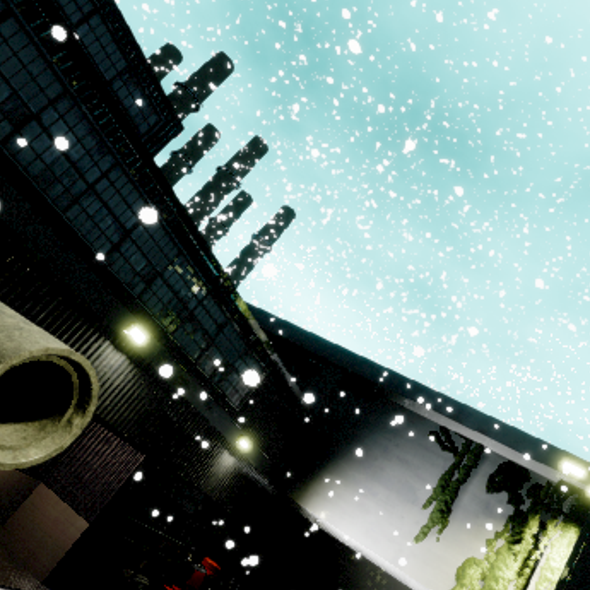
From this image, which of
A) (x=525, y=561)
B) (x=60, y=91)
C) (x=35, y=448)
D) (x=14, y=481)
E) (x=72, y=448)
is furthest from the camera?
(x=525, y=561)

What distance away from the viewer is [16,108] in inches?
361

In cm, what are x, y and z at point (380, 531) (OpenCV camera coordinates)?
(290, 788, 1738)

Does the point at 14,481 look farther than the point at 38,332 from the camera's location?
Yes

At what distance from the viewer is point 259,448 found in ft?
56.6

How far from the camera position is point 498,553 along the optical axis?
51.6ft

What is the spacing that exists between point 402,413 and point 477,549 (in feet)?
17.7

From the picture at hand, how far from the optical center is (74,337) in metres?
11.0

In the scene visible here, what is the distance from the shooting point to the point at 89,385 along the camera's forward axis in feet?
16.1

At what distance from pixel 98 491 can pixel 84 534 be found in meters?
0.97

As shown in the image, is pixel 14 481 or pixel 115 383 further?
pixel 14 481

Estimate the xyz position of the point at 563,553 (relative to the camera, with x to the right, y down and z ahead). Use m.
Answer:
(7.90, 7.58, 14.69)

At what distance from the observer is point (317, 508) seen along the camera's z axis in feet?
60.8

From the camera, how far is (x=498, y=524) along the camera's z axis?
1631cm

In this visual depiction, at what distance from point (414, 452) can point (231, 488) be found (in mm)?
6468

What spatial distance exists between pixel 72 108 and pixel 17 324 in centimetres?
612

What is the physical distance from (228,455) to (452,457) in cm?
771

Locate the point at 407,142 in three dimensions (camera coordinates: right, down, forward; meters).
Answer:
(1.04, -1.34, 4.92)

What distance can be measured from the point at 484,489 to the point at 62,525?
12404 mm

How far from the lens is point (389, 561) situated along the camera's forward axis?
54.8 feet

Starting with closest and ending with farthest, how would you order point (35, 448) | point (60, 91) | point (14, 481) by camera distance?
1. point (35, 448)
2. point (60, 91)
3. point (14, 481)

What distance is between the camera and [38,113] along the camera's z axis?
9421 mm

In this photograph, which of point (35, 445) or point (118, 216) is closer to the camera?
point (35, 445)
